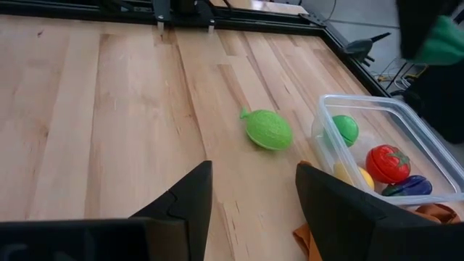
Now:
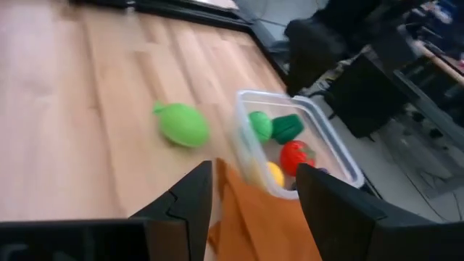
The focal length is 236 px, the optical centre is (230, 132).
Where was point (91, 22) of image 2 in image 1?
[182, 43]
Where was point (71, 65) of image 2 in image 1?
[170, 81]
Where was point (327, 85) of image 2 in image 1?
[407, 84]
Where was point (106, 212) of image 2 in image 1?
hidden
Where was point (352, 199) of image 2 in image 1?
on the gripper
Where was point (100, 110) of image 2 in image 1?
[195, 118]
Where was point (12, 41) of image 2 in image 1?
[129, 65]
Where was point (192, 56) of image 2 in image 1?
[268, 65]
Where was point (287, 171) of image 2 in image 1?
[376, 177]
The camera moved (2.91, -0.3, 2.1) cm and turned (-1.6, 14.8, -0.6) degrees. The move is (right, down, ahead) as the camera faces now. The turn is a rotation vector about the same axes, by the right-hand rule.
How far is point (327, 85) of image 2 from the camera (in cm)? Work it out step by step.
In image 1: (407, 84)
Lens distortion: small
With the camera's turn undone = (407, 84) rotated by (1.6, -14.8, 0.6) degrees = (327, 85)
Parallax in x = 327 - 327 = 0 px, too small to triangulate
Estimated depth ≈ 268.2 cm
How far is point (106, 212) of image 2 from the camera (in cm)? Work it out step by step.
In image 1: hidden, so can't triangulate
Estimated depth ≈ 23.3 cm
